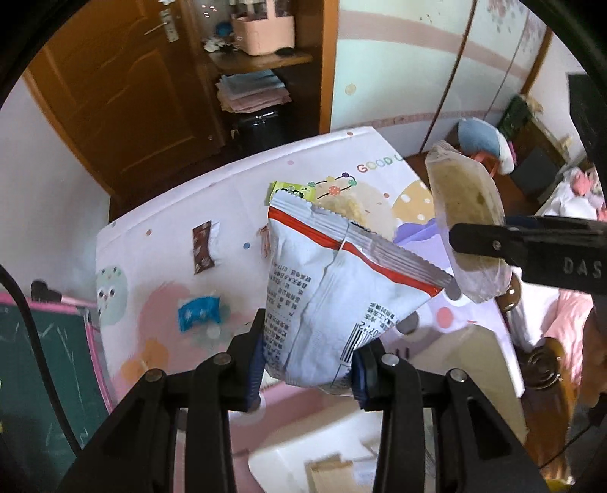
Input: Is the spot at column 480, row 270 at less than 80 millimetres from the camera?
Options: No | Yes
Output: No
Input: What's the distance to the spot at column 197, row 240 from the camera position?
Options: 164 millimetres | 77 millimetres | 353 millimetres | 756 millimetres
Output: 353 millimetres
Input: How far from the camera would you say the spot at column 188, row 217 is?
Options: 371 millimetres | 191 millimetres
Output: 371 millimetres
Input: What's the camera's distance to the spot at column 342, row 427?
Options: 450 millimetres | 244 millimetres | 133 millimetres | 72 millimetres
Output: 244 millimetres
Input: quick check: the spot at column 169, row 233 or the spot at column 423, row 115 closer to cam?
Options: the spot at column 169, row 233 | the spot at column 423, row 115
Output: the spot at column 169, row 233
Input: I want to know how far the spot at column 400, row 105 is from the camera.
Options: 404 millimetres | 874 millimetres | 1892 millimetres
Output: 874 millimetres
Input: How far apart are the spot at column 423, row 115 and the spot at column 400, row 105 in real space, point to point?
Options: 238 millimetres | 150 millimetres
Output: 238 millimetres
